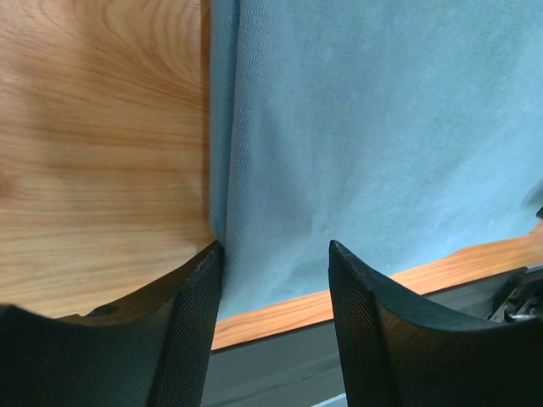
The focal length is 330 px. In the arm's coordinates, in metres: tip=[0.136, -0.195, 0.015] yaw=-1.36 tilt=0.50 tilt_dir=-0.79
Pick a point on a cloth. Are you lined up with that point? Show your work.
Cloth: at (377, 123)
Going straight down, the gripper lands at: (272, 248)
Error right in the picture ≈ 0.049 m
Error up in the picture ≈ 0.051 m
Picture right, in the arm's axes = (cos(yaw), sin(yaw)) = (cos(-1.36), sin(-1.36)) = (0.209, -0.978)
Picture up, in the arm's axes = (-sin(yaw), cos(yaw)) = (0.978, 0.209)
Move = error right · picture right + error up · picture up = 0.049 · (0.209, -0.978) + 0.051 · (0.978, 0.209) = (0.060, -0.037) m
Goal = tip + move = (0.136, -0.195) + (0.060, -0.037) = (0.196, -0.232) m
Distance to move = √(0.060² + (-0.037)²) = 0.070 m
Lined up (within 0.02 m)? 0.070 ≥ 0.02, so no
